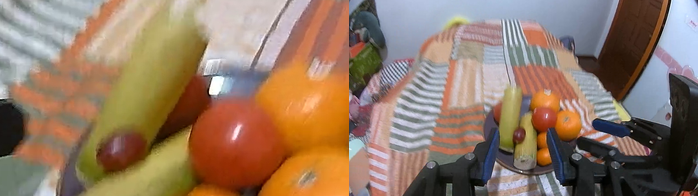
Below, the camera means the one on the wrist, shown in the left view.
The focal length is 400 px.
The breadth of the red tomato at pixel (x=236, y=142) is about 1.8 in.
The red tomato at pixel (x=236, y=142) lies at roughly 7.3 in from the camera.
